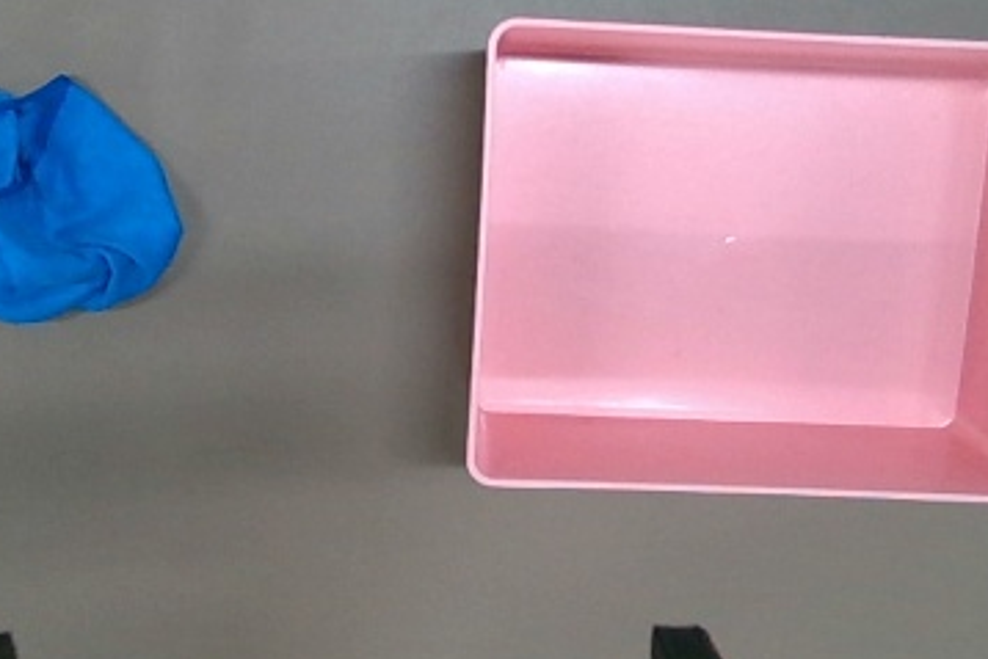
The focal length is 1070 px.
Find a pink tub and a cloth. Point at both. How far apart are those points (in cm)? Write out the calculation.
Pink tub: pixel (790, 263), depth ≈ 64.2 cm
Cloth: pixel (48, 216), depth ≈ 62.0 cm
Difference across the image ≈ 44.0 cm
Depth difference = 64.2 − 62.0 = 2.2 cm
Distance = √(difference across the image² + depth difference²) = √(44.0² + 2.2²) = 44.1 cm
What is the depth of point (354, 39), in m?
0.62
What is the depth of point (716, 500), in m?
0.67
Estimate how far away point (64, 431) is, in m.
0.66
